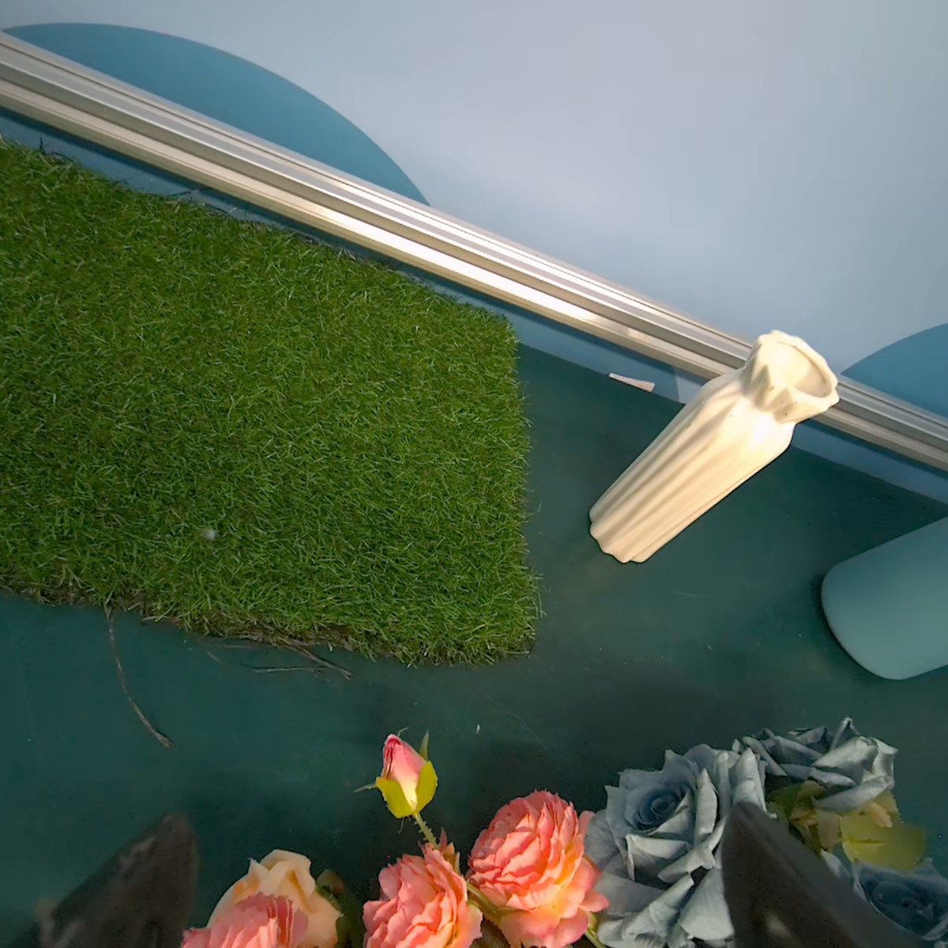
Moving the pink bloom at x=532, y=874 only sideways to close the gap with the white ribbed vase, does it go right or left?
Right.
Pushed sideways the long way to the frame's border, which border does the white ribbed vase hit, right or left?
Left.
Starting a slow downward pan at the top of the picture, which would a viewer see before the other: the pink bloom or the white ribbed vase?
The white ribbed vase.
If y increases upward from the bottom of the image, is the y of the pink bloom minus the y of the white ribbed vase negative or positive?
Negative.
